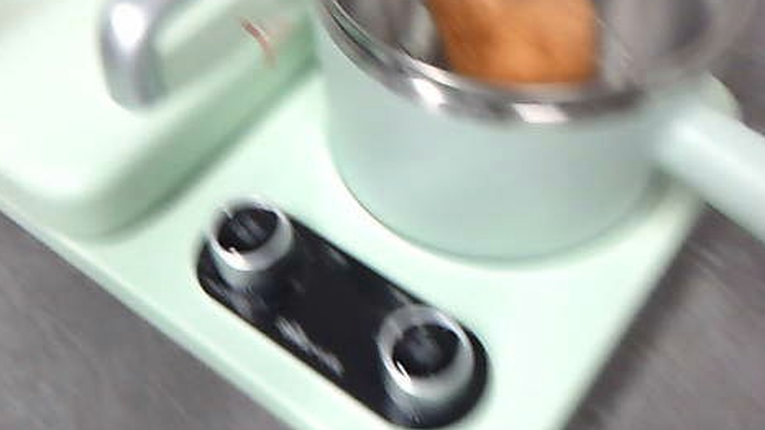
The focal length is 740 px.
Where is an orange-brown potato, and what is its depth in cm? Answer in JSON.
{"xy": [513, 10], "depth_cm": 26.9}
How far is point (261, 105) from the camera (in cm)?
34.5
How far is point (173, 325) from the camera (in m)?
0.301
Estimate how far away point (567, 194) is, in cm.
27.1
